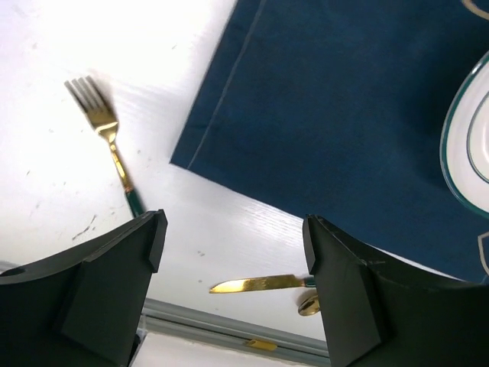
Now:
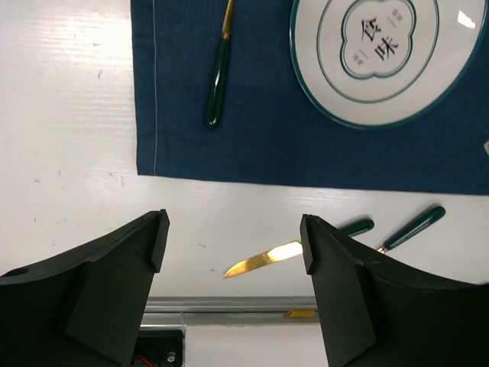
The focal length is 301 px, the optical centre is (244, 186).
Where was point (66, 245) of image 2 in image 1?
[52, 212]
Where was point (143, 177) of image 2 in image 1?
[173, 167]
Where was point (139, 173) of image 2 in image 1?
[171, 162]
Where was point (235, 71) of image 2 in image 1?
[309, 97]
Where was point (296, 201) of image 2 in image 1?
hidden
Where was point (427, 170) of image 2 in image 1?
[427, 244]
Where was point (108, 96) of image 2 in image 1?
[174, 72]
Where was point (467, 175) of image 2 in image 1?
[455, 258]
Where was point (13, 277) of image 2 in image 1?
on the gripper
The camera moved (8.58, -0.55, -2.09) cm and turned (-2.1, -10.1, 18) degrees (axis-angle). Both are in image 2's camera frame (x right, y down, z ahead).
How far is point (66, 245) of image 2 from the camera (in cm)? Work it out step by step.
Same point in image 1: (52, 212)
Lens distortion: small
Without the rotation = (52, 212) rotated by (2.1, 10.1, -18) degrees = (133, 244)
Parallax in x = 133 − 66 = 67 px
Pixels from centre = 133 − 244 = -111 px
Depth = (focal length × move right − pixels from centre × move ahead) / parallax = (301 × 8.58 − (-111) × (-2.09)) / 67 = (2582.58 − 231.99) / 67 = 2350.59 / 67 = 35.1 cm
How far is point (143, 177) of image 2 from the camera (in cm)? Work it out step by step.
Same point in image 1: (173, 167)
Lens distortion: small
Without the rotation = (173, 167) rotated by (2.1, 10.1, -18) degrees = (222, 171)
Parallax in x = 222 − 143 = 79 px
Pixels from centre = 222 − 244 = -22 px
Depth = (focal length × move right − pixels from centre × move ahead) / parallax = (301 × 8.58 − (-22) × (-2.09)) / 79 = (2582.58 − 45.98) / 79 = 2536.6 / 79 = 32.1 cm
